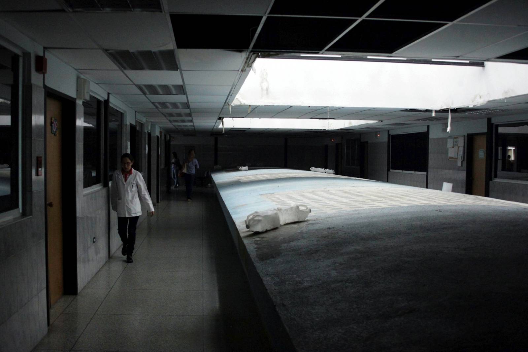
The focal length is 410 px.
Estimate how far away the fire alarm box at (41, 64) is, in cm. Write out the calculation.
Edge pixels: (41, 55), (41, 74)
Actual size: about 14.4 cm
Size in the image = 74 - 55 = 19 px
Depth = focal length * actual size / size in the image = 410 * 14.4 / 19 = 310.7 cm
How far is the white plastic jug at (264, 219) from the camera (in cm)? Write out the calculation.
Edge pixels: (245, 224), (279, 219)
Actual size: about 24.8 cm
Size in the image = sqrt((279 - 245)^2 + (224 - 219)^2) = 34 px
Depth = focal length * actual size / size in the image = 410 * 24.8 / 34 = 299.1 cm
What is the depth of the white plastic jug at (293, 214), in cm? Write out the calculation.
Edge pixels: (278, 216), (311, 210)
Actual size: about 25.1 cm
Size in the image = sqrt((311 - 278)^2 + (216 - 210)^2) = 34 px
Depth = focal length * actual size / size in the image = 410 * 25.1 / 34 = 302.7 cm
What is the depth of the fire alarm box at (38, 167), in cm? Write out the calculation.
Edge pixels: (39, 156), (39, 176)
Actual size: about 15.7 cm
Size in the image = 176 - 156 = 20 px
Depth = focal length * actual size / size in the image = 410 * 15.7 / 20 = 321.9 cm
